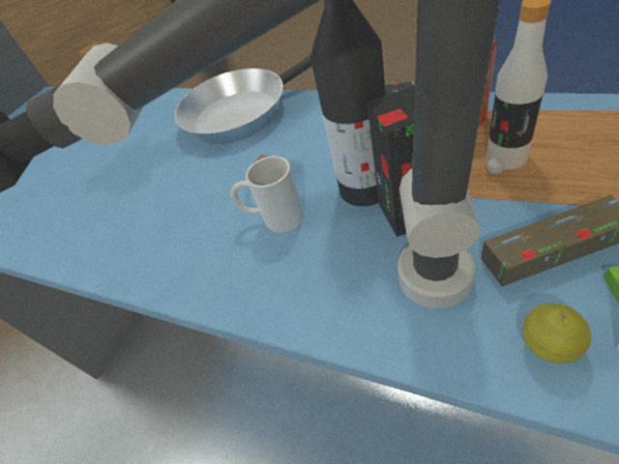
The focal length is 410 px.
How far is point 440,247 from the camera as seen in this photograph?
42.2 centimetres

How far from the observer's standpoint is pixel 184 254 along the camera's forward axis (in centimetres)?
65.6

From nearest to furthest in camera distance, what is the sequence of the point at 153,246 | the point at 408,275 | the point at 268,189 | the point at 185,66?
the point at 185,66 < the point at 408,275 < the point at 268,189 < the point at 153,246

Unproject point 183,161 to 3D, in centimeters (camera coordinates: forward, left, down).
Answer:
(82.7, 25.6, -14.2)

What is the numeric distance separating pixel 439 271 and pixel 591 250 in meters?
0.20

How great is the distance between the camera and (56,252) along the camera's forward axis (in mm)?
727

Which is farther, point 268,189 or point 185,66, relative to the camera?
point 268,189

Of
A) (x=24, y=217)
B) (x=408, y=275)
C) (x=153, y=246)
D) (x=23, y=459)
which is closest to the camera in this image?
(x=408, y=275)

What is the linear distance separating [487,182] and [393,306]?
10.14 inches

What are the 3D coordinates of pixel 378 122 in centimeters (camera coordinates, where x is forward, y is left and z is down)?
(47.5, -8.1, -12.8)

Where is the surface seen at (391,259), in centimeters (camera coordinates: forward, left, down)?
(56.6, -11.3, 3.8)

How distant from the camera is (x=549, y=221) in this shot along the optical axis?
1.657 ft

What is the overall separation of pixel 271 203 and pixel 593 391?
43.7 centimetres

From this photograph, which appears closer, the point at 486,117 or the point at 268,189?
the point at 268,189

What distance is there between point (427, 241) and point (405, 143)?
0.12 metres

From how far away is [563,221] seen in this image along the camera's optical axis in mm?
501

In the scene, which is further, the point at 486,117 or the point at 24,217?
the point at 24,217

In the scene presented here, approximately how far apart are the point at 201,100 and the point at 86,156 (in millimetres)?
289

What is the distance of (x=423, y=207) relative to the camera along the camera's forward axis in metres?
0.40

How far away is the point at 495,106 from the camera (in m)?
0.57

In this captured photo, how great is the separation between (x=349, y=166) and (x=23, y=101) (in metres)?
1.12

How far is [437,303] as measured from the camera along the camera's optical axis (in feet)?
1.61

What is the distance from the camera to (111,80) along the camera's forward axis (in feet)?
1.21
